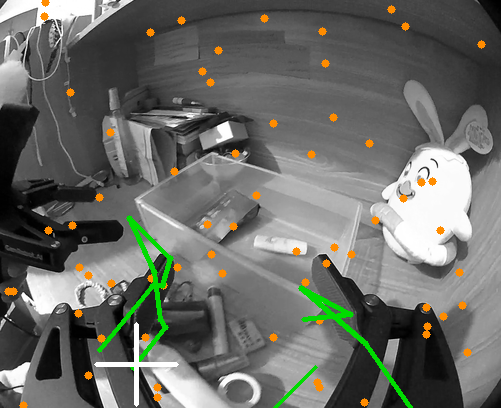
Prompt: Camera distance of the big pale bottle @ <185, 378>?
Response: 123 mm.

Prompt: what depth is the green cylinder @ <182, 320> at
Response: 164 mm.

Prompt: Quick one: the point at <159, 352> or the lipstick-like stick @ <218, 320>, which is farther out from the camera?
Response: The lipstick-like stick @ <218, 320>.

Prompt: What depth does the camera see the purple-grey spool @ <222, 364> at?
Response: 147 mm.

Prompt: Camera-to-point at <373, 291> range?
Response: 224 mm.

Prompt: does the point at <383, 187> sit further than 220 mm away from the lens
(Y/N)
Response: Y.

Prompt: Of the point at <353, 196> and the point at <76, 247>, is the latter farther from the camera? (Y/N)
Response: N.

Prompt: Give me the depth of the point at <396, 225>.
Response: 214 mm.

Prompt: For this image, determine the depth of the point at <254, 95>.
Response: 368 mm.

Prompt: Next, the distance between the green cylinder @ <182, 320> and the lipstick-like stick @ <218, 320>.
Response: 42 mm.

